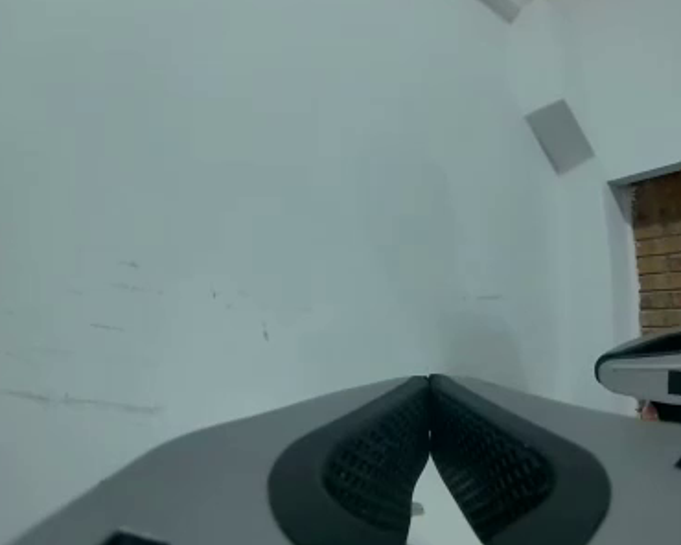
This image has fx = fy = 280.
<question>Is point x=321, y=295 farther from the camera than point x=514, y=297, or is it the other way around?</question>
<answer>Point x=514, y=297</answer>
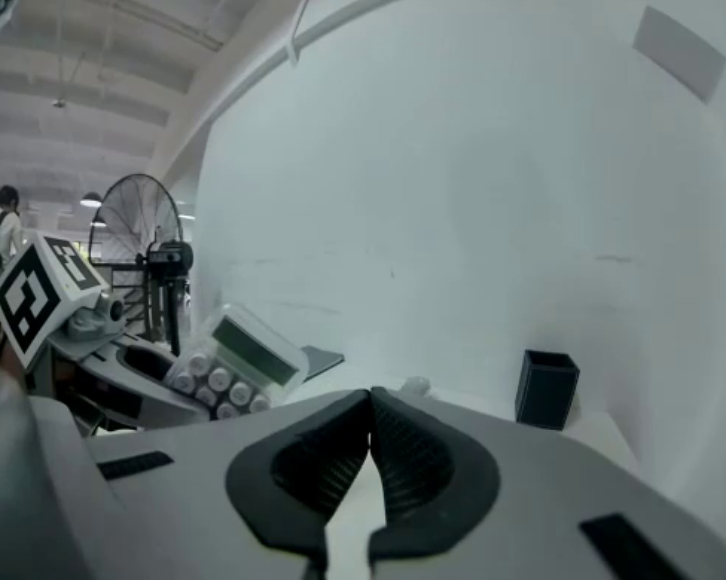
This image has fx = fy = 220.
<question>Is point x=328, y=185 farther from the camera than point x=214, y=128, or is it the other way around?</question>
<answer>Point x=214, y=128</answer>
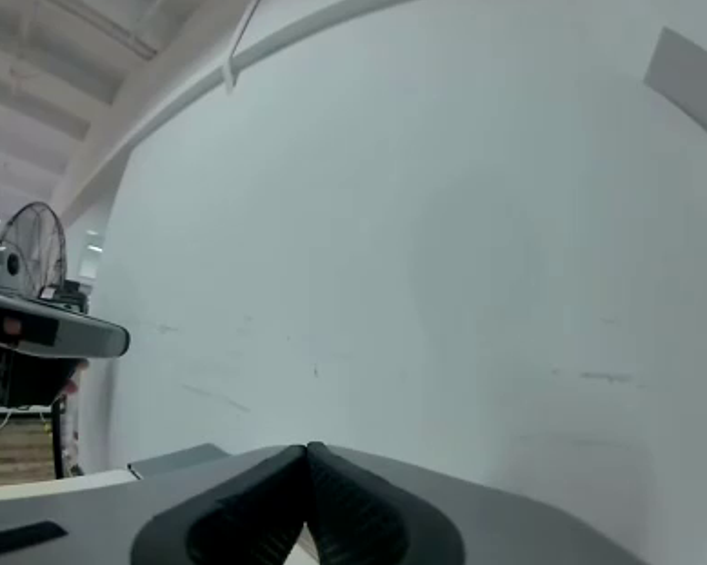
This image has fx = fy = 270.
<question>Is point x=442, y=75 farther from the camera than point x=260, y=160, or is it the other way around?</question>
<answer>Point x=260, y=160</answer>
